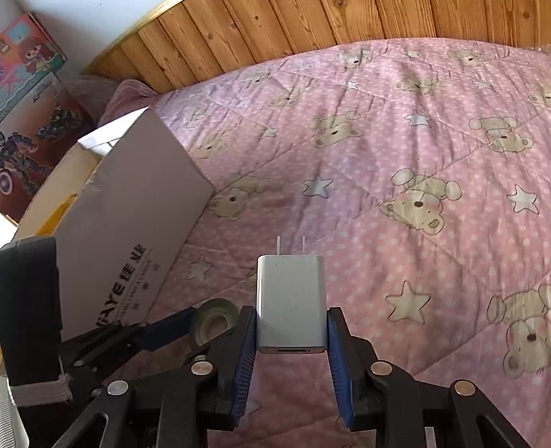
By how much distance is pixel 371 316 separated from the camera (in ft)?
0.529

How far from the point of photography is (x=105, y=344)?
150 mm

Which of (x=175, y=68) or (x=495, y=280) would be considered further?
(x=175, y=68)

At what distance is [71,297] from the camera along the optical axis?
0.171 m

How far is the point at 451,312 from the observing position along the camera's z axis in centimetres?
13.9

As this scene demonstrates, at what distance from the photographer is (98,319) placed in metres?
0.192

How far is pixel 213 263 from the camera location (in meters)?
0.242

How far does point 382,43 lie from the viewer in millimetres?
369

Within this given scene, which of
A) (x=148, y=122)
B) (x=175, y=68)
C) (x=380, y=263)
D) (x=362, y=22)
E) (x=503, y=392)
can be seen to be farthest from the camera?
(x=175, y=68)

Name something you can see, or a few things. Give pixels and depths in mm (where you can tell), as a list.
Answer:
- white charger [291,303]: 112 mm
- colourful toy box [11,114]

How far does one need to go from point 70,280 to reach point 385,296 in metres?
0.226

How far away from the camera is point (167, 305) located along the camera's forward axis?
0.237 metres

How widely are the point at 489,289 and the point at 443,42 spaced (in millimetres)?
398

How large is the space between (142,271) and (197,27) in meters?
0.535

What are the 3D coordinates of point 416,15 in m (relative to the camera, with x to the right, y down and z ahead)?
(0.217, -0.341, 0.320)

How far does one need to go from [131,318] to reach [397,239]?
9.13 inches

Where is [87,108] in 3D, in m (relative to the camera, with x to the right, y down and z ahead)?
(-0.638, -0.400, 0.744)

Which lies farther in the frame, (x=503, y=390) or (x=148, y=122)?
(x=148, y=122)
